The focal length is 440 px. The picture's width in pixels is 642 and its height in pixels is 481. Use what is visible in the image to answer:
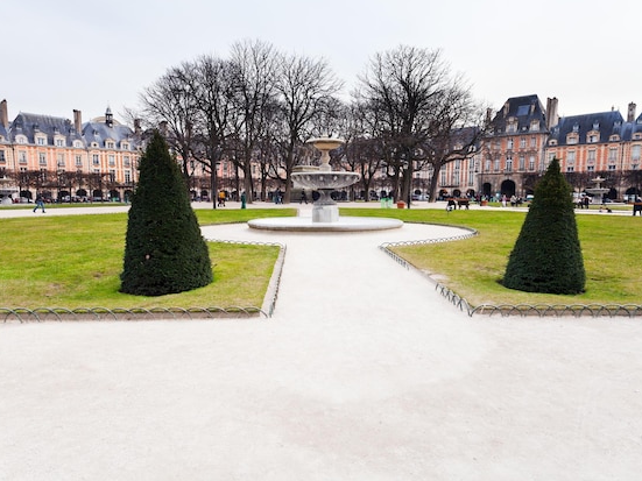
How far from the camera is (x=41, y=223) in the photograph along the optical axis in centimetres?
2101

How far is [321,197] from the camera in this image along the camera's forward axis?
756 inches

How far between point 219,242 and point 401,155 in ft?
107

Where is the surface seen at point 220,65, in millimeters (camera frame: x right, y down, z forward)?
(-8833, -15394, 38748)

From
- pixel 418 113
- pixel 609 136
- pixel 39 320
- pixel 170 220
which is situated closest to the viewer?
pixel 39 320

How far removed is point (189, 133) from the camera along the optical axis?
38489mm

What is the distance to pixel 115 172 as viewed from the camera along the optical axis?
260 feet

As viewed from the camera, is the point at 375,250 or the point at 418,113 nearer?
the point at 375,250

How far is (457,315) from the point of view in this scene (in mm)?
6134

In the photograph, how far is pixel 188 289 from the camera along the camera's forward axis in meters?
7.25

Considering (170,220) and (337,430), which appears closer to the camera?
(337,430)

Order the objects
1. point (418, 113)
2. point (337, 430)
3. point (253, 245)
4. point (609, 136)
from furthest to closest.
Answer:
point (609, 136) > point (418, 113) > point (253, 245) > point (337, 430)

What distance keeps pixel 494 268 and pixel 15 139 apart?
79.8m

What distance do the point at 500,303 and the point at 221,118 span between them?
38.5 metres

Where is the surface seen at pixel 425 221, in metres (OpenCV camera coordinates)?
(5.05, -0.90, 21.36)

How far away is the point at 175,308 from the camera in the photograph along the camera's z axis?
5.99m

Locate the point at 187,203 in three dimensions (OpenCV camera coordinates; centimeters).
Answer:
(-223, -62, 730)

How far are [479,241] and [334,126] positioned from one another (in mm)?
37802

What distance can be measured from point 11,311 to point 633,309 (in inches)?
333

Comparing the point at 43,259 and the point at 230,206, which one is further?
the point at 230,206

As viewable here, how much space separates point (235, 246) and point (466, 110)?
112 feet

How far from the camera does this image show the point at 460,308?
6417 millimetres

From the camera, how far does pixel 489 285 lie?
25.5ft
